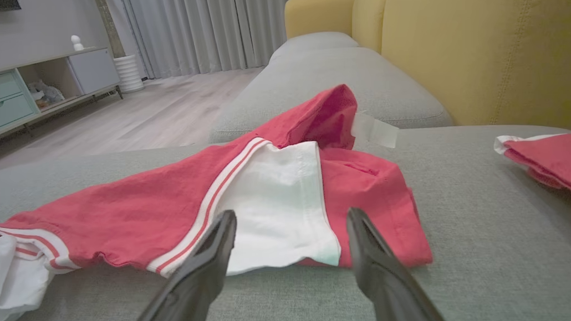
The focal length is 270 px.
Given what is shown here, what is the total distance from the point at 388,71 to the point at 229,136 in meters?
0.562

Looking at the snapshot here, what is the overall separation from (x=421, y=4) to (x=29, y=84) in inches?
109.89

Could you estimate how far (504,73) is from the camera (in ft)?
1.636

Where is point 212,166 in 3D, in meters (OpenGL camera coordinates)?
(-0.068, -0.006, -0.256)

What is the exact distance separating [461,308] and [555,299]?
2.33 inches

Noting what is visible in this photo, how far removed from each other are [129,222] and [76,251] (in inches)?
1.80

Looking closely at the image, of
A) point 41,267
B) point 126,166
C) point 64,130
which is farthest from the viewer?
point 64,130

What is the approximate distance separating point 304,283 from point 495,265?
13.3 cm

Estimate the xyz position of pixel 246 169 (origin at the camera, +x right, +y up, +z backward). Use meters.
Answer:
(-0.035, -0.008, -0.245)

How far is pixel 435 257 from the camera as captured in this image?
0.187 m

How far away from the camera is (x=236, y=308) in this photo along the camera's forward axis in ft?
0.558

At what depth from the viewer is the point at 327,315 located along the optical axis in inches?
6.28

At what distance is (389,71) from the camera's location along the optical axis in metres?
0.870

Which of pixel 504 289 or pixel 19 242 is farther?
pixel 19 242

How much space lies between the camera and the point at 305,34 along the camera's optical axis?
105.84 inches

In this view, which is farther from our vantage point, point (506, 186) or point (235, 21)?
point (235, 21)

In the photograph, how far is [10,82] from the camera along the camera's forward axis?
71.20 inches

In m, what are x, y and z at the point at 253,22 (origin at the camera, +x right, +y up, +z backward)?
(-0.375, 1.618, -3.440)

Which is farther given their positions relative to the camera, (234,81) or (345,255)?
(234,81)

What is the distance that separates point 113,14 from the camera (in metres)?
3.314

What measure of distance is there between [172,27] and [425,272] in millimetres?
4052

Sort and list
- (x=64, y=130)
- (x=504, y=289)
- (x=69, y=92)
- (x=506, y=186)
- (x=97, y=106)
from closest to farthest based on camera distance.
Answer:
1. (x=504, y=289)
2. (x=506, y=186)
3. (x=64, y=130)
4. (x=69, y=92)
5. (x=97, y=106)

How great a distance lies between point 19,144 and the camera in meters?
1.939
